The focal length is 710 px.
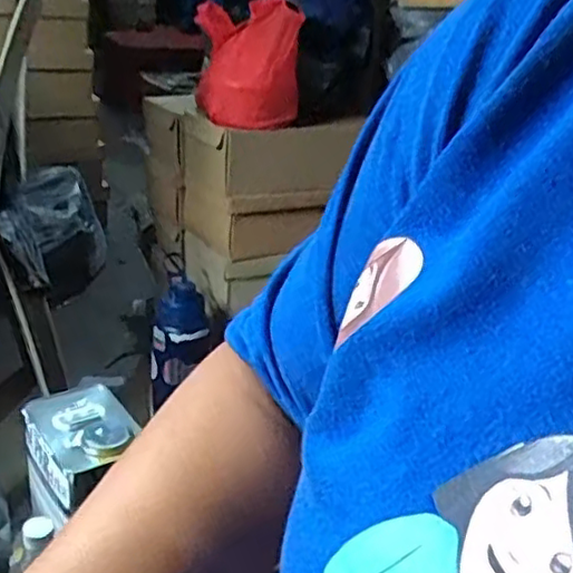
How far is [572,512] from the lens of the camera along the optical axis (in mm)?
155

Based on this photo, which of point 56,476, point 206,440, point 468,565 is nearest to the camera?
point 468,565

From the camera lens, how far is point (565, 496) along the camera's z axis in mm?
158

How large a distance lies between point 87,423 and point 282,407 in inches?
24.76

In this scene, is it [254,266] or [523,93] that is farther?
[254,266]

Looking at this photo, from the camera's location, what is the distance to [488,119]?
0.198m

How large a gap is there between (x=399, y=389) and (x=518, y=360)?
33 millimetres

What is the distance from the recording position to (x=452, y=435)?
7.10 inches

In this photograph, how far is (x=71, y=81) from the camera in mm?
1932

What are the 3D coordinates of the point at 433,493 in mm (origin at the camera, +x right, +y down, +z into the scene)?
(36, 51, 173)

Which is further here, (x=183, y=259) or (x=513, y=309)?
(x=183, y=259)

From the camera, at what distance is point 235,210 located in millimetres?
1118

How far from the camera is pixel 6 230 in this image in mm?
1003

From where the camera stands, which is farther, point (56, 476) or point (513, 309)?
point (56, 476)

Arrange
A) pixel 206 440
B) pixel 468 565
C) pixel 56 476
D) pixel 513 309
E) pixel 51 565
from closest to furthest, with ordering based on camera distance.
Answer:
1. pixel 468 565
2. pixel 513 309
3. pixel 51 565
4. pixel 206 440
5. pixel 56 476

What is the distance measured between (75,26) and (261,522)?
69.39 inches

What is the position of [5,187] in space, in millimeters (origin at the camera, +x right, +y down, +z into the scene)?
(-382, -134, 979)

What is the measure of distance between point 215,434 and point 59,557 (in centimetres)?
7.9

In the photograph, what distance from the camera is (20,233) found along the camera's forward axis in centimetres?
102.8

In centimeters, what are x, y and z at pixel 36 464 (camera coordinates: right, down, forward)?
(-29.9, 21.3, 85.3)

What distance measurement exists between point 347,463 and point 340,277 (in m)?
0.094

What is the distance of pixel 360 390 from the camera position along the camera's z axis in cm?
19.9
